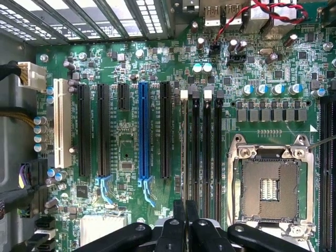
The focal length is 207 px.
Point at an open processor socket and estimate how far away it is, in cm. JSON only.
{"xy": [270, 183], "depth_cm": 19.0}
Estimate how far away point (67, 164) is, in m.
0.202
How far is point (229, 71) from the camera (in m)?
0.193
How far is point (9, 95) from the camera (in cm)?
19.3
